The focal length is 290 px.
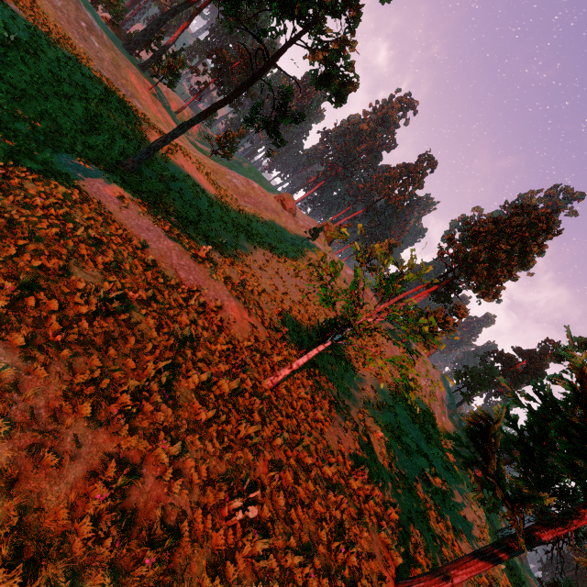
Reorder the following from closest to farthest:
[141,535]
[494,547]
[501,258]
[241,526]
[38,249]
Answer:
1. [141,535]
2. [241,526]
3. [38,249]
4. [494,547]
5. [501,258]

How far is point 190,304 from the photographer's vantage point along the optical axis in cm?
1138

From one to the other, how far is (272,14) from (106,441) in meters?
19.4

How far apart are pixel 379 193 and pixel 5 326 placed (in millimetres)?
68693

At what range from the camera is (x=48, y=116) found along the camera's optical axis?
53.7ft

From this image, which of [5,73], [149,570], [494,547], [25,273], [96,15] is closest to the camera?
[149,570]

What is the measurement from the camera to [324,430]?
1247 cm

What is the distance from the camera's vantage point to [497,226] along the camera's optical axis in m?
37.1

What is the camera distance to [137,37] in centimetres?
4091

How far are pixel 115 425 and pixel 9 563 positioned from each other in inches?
78.5

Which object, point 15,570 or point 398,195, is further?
point 398,195

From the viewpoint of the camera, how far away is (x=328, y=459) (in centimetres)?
1092

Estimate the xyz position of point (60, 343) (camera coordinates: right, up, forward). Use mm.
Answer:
(-4530, -974, 5719)

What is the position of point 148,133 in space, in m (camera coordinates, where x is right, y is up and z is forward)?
(-12.59, 13.86, 25.42)

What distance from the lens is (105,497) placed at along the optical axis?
4.58m

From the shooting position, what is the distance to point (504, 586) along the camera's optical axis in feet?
41.0

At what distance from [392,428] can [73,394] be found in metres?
17.0

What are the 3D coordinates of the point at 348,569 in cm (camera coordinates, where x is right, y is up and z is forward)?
(139, -689, 734)

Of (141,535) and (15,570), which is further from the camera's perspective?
(141,535)

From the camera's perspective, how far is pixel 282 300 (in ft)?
66.6

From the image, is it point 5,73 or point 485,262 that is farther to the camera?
point 485,262

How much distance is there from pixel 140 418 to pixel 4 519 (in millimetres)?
2121

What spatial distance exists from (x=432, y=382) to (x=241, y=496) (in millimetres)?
6389
